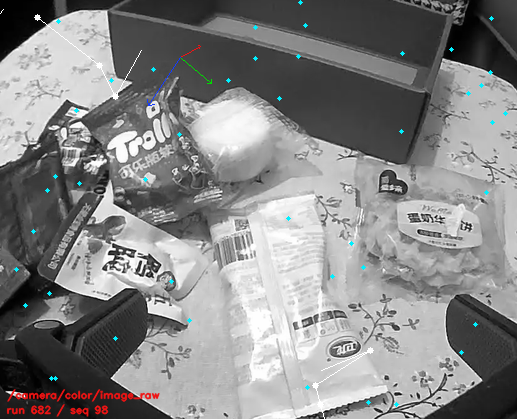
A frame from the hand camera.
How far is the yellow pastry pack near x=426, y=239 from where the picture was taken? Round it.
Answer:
about 0.26 m
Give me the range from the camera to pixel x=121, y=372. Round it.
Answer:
about 0.23 m
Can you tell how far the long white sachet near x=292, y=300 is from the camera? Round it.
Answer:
about 0.24 m
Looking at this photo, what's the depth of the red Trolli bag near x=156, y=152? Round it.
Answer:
about 0.29 m
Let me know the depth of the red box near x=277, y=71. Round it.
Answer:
about 0.35 m
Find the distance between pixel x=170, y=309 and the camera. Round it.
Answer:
about 0.25 m
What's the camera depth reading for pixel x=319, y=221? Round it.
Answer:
about 0.28 m
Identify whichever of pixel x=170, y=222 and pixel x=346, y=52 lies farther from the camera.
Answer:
pixel x=346, y=52
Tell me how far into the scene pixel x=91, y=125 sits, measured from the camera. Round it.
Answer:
about 0.31 m
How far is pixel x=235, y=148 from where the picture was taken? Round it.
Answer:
about 0.30 m
